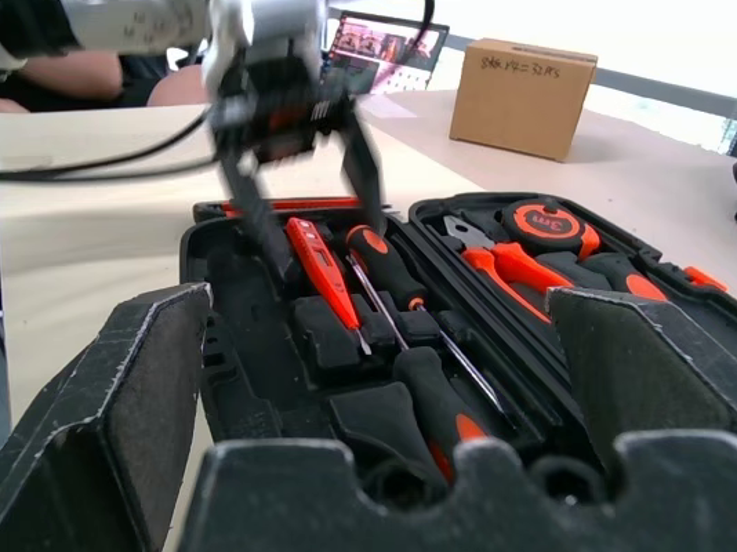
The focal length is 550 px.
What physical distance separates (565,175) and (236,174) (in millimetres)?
409

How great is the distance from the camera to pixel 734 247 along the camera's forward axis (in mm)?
465

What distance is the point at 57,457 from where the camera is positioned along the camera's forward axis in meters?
0.05

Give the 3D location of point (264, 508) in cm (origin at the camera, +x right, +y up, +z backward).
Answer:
(-0.9, -1.9, -4.4)

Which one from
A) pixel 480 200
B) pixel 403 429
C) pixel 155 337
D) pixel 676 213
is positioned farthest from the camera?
pixel 676 213

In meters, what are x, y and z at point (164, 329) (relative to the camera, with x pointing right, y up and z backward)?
(-0.029, -0.007, -0.076)

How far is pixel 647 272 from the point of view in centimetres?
34.6

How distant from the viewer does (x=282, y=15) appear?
239 mm

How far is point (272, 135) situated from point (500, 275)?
156mm

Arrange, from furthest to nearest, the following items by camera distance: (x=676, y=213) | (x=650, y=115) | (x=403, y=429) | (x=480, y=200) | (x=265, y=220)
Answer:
1. (x=650, y=115)
2. (x=676, y=213)
3. (x=480, y=200)
4. (x=265, y=220)
5. (x=403, y=429)

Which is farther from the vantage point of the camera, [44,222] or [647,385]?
[44,222]

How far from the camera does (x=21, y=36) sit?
0.905 ft

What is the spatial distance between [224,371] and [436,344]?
4.06 inches

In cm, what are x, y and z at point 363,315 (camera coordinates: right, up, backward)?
(-0.3, -2.0, -27.8)

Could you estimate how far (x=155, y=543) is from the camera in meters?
0.07

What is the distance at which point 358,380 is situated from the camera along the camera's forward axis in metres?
0.25

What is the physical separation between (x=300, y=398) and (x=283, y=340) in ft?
0.14

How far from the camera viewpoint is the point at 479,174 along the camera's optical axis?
0.56 metres

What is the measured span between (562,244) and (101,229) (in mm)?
315

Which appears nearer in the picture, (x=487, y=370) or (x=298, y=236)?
(x=487, y=370)

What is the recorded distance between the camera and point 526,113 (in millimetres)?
591

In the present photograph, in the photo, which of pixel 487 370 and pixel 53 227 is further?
pixel 53 227
